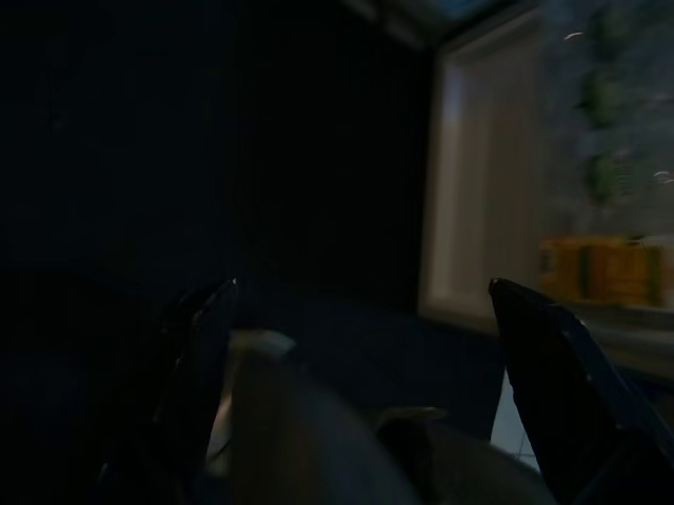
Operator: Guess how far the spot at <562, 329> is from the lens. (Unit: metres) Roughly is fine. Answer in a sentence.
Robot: The camera sees the spot at <562, 329> at a depth of 0.08 metres.
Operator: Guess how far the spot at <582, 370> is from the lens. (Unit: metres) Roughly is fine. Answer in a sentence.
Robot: The camera sees the spot at <582, 370> at a depth of 0.07 metres.
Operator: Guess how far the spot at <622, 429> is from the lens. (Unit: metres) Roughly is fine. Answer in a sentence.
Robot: The camera sees the spot at <622, 429> at a depth of 0.06 metres.
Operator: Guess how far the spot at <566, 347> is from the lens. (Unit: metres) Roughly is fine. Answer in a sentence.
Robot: The camera sees the spot at <566, 347> at a depth of 0.08 metres.
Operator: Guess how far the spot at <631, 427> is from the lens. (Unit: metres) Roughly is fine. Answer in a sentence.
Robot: The camera sees the spot at <631, 427> at a depth of 0.06 metres.
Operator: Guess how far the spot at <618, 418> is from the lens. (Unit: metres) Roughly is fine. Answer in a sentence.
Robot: The camera sees the spot at <618, 418> at a depth of 0.07 metres.
